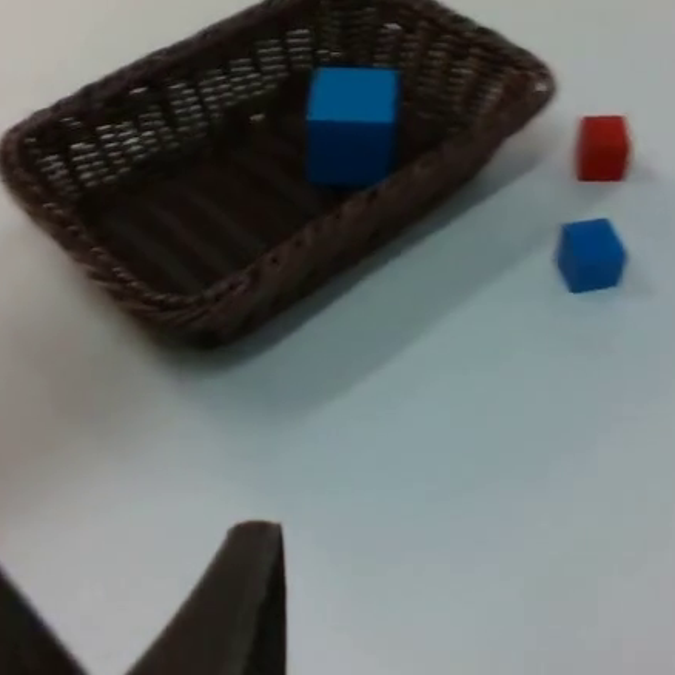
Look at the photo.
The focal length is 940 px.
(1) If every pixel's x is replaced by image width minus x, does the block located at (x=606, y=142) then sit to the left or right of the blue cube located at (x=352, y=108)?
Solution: Left.
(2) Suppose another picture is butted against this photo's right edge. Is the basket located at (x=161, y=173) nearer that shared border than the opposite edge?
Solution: No.
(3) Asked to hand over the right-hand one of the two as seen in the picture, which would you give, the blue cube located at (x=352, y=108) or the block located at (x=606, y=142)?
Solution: The block.
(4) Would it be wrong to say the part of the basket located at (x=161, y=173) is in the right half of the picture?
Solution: Yes.
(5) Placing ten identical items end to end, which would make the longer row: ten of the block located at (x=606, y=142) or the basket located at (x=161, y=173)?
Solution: The basket.
